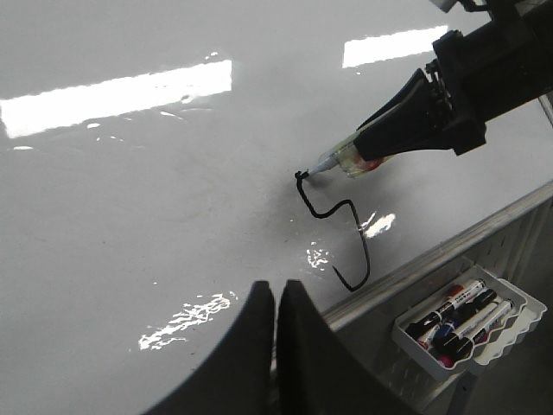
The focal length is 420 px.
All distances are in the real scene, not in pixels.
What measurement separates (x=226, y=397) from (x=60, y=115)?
291mm

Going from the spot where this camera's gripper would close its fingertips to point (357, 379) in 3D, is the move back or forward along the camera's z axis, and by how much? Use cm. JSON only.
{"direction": "back", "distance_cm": 4.6}

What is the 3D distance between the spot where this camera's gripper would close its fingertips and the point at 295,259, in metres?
0.246

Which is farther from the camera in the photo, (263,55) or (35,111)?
(263,55)

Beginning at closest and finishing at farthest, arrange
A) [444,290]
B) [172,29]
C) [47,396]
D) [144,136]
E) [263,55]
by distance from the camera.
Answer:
[47,396] < [144,136] < [172,29] < [263,55] < [444,290]

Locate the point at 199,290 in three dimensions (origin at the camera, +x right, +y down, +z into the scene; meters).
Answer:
(-0.057, 0.074, 0.314)

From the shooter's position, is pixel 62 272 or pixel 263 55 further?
pixel 263 55

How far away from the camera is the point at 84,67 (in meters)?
0.319

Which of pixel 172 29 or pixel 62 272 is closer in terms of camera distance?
pixel 62 272

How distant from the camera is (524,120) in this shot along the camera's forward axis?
0.594 metres

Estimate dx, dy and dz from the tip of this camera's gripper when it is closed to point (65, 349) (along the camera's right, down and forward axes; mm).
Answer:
(-130, 65, 149)

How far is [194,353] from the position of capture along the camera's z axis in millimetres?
301

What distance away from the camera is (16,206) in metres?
0.274

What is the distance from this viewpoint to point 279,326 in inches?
3.76

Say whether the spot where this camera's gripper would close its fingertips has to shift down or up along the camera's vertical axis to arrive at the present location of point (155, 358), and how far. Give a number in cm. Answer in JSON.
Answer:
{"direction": "down", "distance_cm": 8.0}

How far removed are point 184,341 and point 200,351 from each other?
1.4 centimetres

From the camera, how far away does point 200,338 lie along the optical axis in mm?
305

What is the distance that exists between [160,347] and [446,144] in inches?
9.27

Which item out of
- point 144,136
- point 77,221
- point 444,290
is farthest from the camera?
point 444,290

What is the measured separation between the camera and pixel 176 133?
0.340 m

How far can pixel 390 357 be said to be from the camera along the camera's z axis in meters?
0.579

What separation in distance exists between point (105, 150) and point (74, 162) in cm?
2.3

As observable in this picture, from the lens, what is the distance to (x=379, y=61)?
1.590 feet

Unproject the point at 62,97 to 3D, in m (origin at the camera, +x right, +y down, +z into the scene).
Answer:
(-0.152, -0.066, 0.306)

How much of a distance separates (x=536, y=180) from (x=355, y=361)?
0.590 meters

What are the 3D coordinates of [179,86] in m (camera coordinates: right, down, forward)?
(-0.081, -0.085, 0.353)

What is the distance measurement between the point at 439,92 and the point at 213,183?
18.2cm
